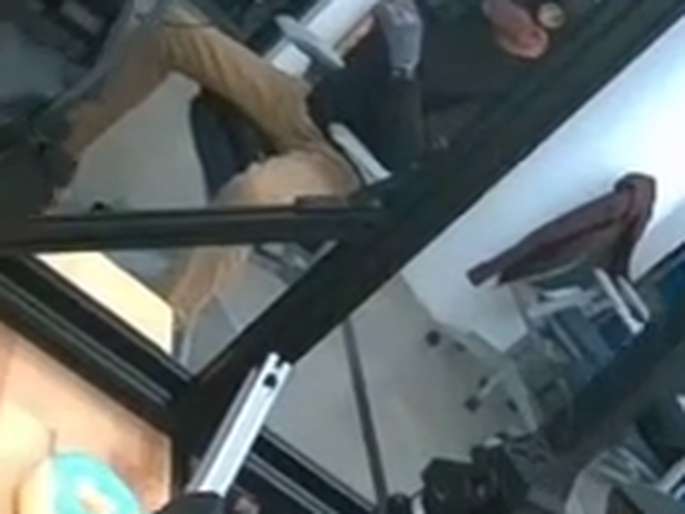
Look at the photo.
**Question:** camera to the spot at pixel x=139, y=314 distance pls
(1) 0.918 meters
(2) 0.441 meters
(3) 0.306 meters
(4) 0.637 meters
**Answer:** 1

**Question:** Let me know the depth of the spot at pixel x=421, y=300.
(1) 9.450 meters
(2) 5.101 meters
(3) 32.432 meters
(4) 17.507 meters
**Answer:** 2

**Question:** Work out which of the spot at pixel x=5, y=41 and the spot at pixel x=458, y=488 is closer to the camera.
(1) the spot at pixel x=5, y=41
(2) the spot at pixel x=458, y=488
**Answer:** 1

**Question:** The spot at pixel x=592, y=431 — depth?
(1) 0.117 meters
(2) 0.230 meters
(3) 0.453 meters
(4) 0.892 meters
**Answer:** 4

